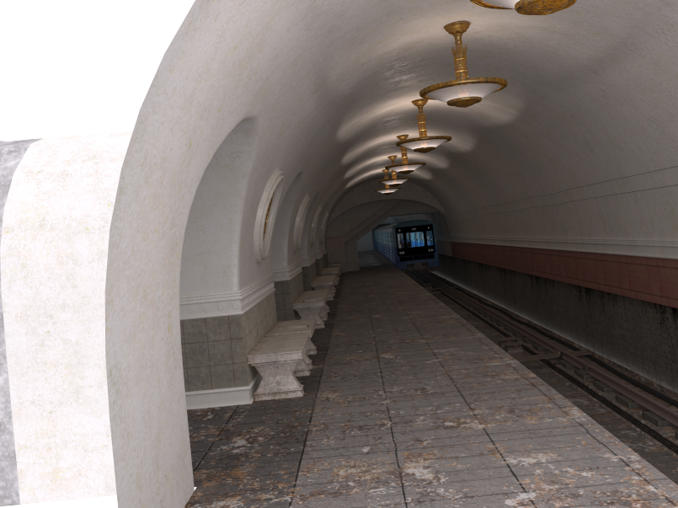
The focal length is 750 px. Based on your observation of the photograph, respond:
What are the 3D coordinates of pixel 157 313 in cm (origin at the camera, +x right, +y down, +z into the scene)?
(-116, 38, 479)

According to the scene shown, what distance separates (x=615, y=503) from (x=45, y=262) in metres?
4.17

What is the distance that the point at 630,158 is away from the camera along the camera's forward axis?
1049 centimetres

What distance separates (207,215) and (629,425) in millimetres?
6188

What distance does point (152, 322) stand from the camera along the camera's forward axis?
4692mm

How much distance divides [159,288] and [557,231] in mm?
12190

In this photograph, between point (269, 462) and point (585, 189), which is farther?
point (585, 189)

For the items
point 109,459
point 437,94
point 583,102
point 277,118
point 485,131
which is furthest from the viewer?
point 485,131

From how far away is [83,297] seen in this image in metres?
5.48

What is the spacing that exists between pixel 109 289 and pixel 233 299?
427cm

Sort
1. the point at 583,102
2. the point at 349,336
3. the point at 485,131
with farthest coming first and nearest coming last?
the point at 485,131 > the point at 349,336 > the point at 583,102

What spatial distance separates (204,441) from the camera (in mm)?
6790

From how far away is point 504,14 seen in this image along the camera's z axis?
816cm

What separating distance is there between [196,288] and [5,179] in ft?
8.98

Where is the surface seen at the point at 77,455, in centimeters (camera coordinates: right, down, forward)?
(-190, 146, 550)

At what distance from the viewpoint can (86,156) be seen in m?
5.97

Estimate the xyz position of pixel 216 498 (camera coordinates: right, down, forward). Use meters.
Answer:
(-0.84, 1.68, 5.22)

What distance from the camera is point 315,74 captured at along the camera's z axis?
773cm

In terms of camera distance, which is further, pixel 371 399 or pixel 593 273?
pixel 593 273

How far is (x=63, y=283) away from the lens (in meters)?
5.48

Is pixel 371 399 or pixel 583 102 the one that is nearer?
pixel 371 399

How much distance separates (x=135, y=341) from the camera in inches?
170

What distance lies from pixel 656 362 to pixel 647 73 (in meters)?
4.96
